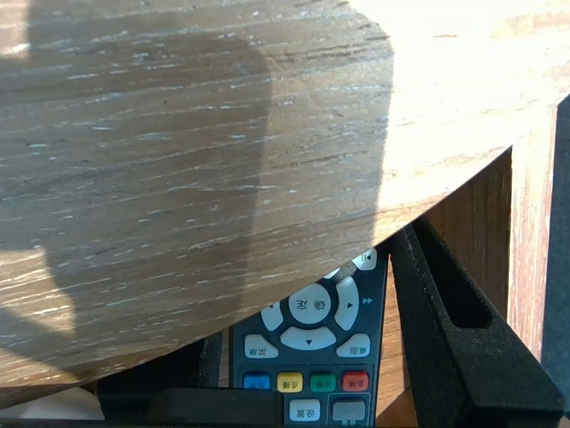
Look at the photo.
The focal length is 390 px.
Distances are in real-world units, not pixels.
Query: How far would I have to move to get from the spot at pixel (176, 148) to the spot at pixel (32, 230) in a straight line? Reply in plain English.
Result: Going straight from the spot at pixel (176, 148) to the spot at pixel (32, 230) covers 0.03 metres.
Query: Camera distance of the spot at pixel (32, 230)? Reply in plain English.
Result: The depth of the spot at pixel (32, 230) is 0.06 metres.
Query: What's the depth of the spot at pixel (446, 67) in this frame? Reply in plain English.
Result: Looking through the camera, the spot at pixel (446, 67) is about 0.07 metres away.
Query: I want to know how far the spot at pixel (143, 320) is from the camera. Reply in plain English.
Result: The range from the camera to the spot at pixel (143, 320) is 0.07 metres.
Query: How far from the camera would you say the spot at pixel (542, 57) is? Reply in plain English.
Result: The distance from the camera to the spot at pixel (542, 57) is 0.07 metres.
Query: Tell me how far into the scene the spot at pixel (176, 148) sits, measured from the camera. Reply in plain English.
Result: The depth at the spot at pixel (176, 148) is 0.06 metres.
Query: For this image, determine the depth of the spot at pixel (69, 271). Reply in plain English.
Result: Along the camera's viewing axis, the spot at pixel (69, 271) is 0.06 metres out.
